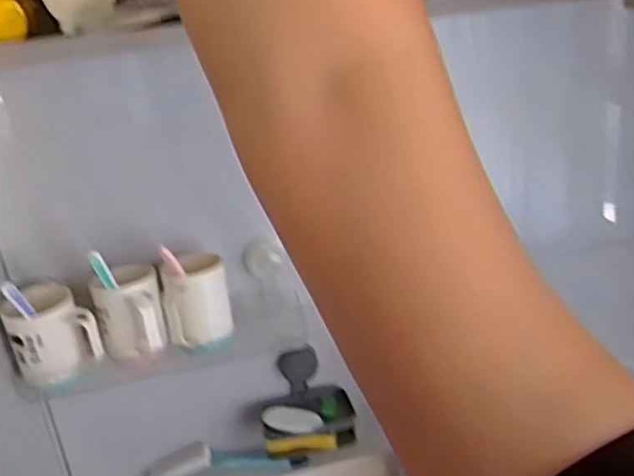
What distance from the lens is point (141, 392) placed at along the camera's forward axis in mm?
984

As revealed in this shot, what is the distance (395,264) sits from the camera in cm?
21.8

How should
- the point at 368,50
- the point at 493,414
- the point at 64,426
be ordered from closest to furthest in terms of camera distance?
the point at 493,414
the point at 368,50
the point at 64,426

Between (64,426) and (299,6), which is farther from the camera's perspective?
(64,426)

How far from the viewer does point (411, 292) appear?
8.51 inches

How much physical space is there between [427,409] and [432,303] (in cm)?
3.5

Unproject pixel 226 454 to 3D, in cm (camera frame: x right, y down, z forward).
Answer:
(-13.7, 32.8, 98.0)

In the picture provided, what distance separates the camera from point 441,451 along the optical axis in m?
0.210

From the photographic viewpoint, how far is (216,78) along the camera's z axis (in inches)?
9.81

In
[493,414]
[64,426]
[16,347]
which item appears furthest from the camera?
[64,426]

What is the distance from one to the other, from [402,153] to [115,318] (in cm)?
65.9

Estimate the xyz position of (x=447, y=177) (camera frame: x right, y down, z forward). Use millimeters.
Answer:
(45, -21, 224)

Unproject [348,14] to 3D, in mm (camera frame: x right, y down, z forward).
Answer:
(11, -77, 224)

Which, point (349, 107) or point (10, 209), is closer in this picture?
point (349, 107)

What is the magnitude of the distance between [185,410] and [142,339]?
0.232m

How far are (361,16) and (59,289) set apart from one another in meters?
0.667

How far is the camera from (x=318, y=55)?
0.223 m

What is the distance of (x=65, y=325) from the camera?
0.777 m

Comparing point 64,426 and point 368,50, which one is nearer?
point 368,50

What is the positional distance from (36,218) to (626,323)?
906 millimetres

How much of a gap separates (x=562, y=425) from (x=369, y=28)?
145 mm

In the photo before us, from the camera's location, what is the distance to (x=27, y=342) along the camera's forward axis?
0.768 metres

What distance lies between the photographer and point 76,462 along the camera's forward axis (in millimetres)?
967
